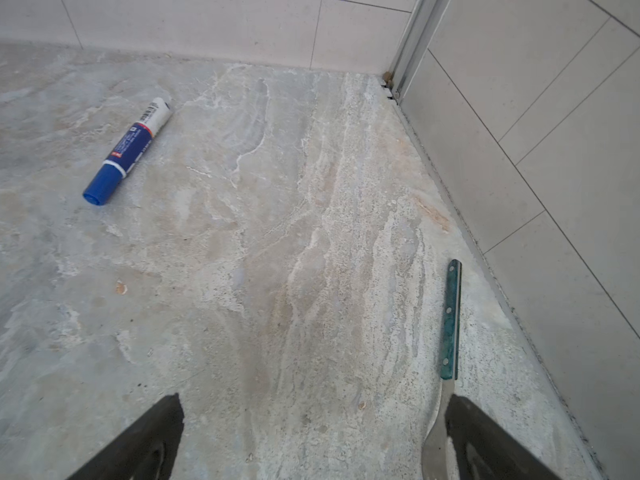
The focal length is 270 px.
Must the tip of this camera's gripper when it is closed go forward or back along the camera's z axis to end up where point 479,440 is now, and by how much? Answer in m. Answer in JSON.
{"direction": "back", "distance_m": 0.020}

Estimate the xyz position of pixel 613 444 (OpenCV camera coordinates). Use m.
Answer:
(0.262, 0.170, 0.236)

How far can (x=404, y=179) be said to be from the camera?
348mm

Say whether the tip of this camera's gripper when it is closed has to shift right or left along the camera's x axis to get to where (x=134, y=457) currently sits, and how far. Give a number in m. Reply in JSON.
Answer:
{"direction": "left", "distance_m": 0.044}

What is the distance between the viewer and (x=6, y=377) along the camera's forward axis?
0.157 meters

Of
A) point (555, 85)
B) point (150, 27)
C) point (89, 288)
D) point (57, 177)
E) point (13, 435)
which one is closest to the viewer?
point (13, 435)

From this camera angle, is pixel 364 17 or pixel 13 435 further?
pixel 364 17

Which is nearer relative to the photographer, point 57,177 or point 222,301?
point 222,301

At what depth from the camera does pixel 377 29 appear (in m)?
0.434

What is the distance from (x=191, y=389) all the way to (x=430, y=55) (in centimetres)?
49.6

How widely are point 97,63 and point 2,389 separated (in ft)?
1.102

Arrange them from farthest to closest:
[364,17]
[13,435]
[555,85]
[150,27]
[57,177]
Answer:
[364,17], [150,27], [555,85], [57,177], [13,435]

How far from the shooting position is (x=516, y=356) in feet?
0.832

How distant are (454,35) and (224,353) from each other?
45.7 centimetres

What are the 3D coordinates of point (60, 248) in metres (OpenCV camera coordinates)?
(-0.205, 0.006, 0.206)

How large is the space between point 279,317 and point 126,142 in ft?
0.681

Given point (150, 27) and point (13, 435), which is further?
point (150, 27)

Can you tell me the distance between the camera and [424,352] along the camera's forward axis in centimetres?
23.3

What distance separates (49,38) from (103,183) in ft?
0.889

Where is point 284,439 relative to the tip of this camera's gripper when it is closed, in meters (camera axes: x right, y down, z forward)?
(-0.020, 0.072, 0.085)

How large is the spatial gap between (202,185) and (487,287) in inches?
12.32

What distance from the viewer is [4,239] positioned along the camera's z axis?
19.9 cm

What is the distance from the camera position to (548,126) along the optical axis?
285mm

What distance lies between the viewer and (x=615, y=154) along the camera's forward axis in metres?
0.240

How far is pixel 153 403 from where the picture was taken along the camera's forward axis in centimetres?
16.8

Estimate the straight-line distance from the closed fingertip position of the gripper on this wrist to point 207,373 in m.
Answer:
0.126

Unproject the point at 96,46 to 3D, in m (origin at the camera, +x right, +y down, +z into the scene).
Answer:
(-0.293, -0.237, 0.361)
